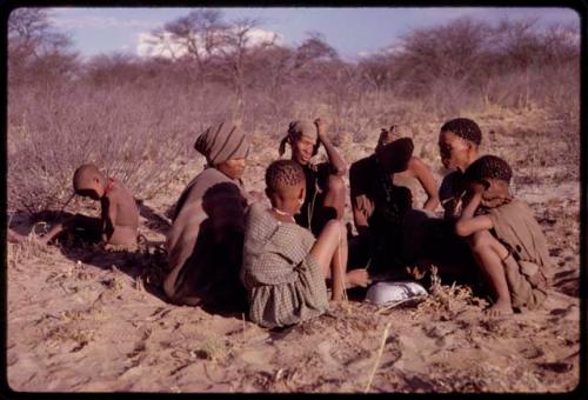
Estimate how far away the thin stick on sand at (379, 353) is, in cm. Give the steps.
Edges: (390, 322), (367, 392)
Physical span ≈ 32.0 cm
Span in the image = √((390 − 367)² + (392 − 322)²) = 74 px
Focal length ≈ 620 px
Depth = focal length × physical span ÷ span in the image = 620 × 32.0 ÷ 74 = 268.1 cm
